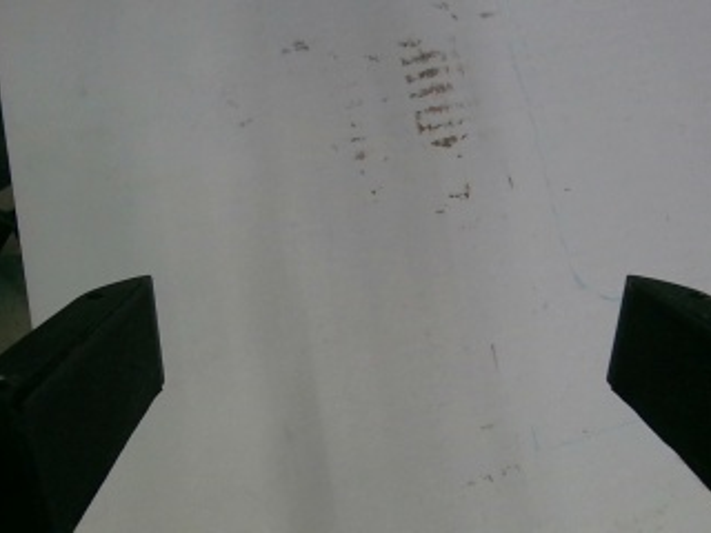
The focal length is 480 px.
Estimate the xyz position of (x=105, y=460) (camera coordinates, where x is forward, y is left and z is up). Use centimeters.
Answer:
(7.4, 3.9, -3.0)

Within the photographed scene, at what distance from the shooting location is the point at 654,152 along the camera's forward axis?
32.8 cm

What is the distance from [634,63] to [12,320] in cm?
45.2

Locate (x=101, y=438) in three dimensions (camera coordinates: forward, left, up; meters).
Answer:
(0.073, 0.039, -0.026)

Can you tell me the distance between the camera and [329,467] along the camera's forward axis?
0.26 m

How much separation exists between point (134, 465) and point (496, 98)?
29.5 cm

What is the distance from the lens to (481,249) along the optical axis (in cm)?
29.2

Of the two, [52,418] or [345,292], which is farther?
[345,292]

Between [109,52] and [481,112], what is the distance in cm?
21.9

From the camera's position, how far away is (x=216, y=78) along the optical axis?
0.27 metres

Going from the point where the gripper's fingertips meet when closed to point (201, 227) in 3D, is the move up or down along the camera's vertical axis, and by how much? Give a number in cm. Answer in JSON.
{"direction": "up", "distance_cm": 2.7}

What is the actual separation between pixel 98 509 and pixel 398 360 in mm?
168

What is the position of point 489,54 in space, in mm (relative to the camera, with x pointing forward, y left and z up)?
(311, -86, 136)

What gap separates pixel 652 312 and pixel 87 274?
0.808 feet

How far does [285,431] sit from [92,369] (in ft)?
0.65

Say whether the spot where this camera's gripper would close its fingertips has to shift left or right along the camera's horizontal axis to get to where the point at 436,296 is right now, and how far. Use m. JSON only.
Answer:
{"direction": "right", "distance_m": 0.041}

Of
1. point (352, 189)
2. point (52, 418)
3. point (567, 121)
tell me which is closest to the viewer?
point (52, 418)

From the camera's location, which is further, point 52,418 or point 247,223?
point 247,223

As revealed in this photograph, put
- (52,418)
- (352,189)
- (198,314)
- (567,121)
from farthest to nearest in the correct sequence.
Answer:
(567,121)
(352,189)
(198,314)
(52,418)

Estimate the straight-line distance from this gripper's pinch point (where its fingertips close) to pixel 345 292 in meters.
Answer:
0.16

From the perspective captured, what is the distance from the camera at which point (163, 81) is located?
0.866 feet

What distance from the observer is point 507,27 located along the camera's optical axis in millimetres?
316

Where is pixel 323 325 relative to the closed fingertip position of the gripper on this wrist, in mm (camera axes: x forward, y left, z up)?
(153, 23, -26)

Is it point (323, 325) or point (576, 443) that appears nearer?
point (323, 325)

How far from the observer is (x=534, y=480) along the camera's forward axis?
28.0 cm

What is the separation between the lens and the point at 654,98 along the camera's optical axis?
0.33m

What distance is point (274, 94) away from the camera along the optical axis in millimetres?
277
